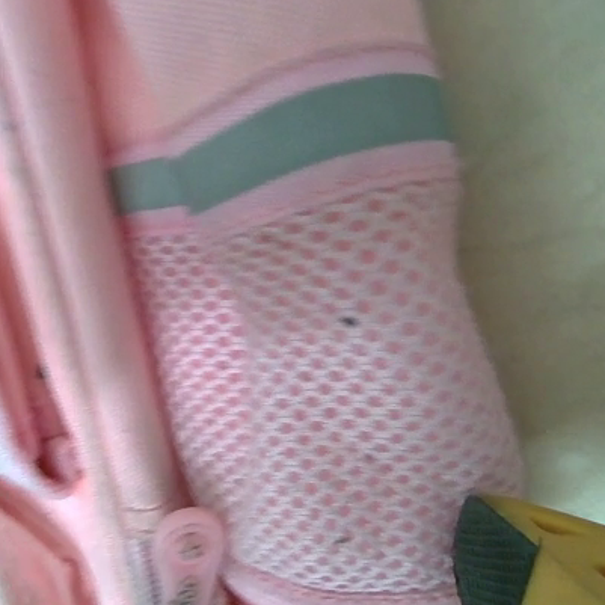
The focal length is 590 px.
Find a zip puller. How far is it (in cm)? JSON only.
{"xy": [187, 539], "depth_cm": 10.6}
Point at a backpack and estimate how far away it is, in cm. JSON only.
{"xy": [97, 221], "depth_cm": 10.0}
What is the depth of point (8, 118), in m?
0.096
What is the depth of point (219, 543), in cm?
10.7
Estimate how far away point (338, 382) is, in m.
0.086
